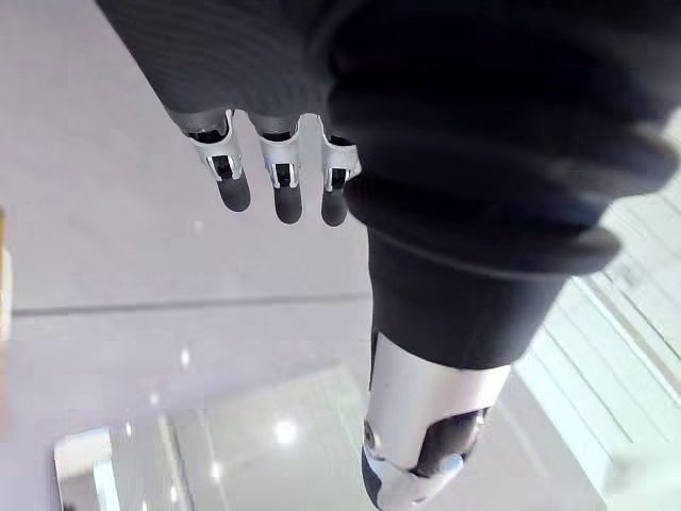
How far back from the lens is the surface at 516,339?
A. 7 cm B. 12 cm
A
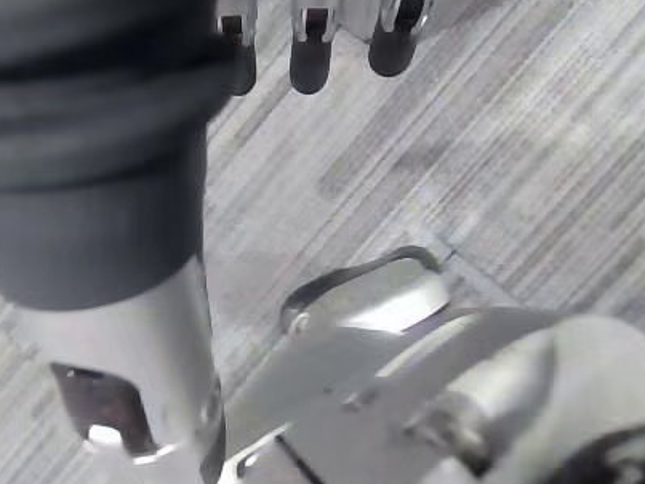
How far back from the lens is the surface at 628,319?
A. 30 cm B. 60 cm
B
